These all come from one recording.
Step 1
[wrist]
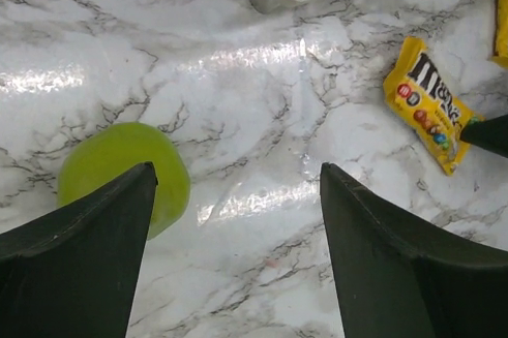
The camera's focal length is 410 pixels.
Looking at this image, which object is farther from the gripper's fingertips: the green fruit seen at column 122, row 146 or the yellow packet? the yellow packet
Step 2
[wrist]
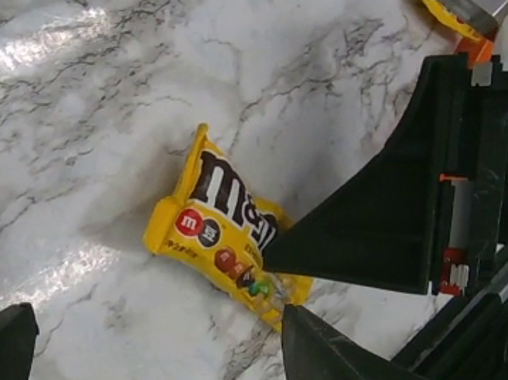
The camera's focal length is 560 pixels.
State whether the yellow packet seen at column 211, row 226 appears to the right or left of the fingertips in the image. right
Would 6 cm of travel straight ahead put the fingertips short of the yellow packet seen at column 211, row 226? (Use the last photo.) yes
